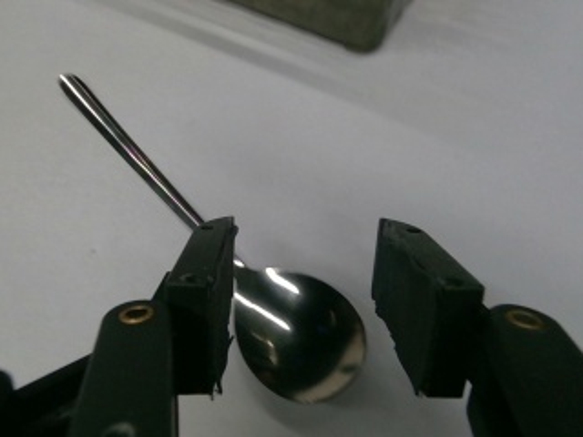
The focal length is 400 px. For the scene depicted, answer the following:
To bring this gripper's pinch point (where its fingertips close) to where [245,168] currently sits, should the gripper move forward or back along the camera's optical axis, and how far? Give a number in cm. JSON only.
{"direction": "forward", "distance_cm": 4.7}

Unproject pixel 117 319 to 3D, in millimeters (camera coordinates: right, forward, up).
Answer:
(-29, 64, -17)

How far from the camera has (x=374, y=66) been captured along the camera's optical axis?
0.608 feet

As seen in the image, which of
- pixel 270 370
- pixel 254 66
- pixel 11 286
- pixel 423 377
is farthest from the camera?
pixel 254 66

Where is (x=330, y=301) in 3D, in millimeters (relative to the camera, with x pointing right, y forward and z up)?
(10, 107, -22)

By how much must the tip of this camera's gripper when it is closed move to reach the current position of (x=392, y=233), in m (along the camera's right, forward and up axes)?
(0.022, -0.019, 0.003)

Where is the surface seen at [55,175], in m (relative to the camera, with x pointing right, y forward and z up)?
(-0.098, 0.159, 0.018)

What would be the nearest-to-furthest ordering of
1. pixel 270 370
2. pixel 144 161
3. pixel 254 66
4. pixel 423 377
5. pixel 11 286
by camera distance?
pixel 423 377 → pixel 270 370 → pixel 11 286 → pixel 144 161 → pixel 254 66

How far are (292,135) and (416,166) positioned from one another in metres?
0.051

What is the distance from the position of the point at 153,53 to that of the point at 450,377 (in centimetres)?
18.8

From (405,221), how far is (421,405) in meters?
0.062

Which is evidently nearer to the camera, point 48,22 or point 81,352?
point 81,352

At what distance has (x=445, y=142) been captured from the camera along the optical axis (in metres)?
0.165

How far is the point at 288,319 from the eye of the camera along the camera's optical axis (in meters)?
0.104

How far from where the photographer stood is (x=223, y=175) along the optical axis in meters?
0.158

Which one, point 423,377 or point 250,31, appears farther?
point 250,31

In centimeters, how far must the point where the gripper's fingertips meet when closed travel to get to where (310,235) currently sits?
3.4

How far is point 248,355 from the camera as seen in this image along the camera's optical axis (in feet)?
0.341

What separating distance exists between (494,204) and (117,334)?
139 mm

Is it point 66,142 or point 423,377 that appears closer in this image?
point 423,377

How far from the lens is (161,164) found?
6.34 inches

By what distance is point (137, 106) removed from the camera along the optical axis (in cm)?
17.6

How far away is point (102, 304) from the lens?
0.437 ft

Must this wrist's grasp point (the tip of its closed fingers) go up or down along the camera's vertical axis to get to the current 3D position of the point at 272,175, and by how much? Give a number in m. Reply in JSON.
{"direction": "up", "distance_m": 0.024}

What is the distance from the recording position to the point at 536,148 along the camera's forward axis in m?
0.163

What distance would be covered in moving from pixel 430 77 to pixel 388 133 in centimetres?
3.8

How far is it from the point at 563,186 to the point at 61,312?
0.189m
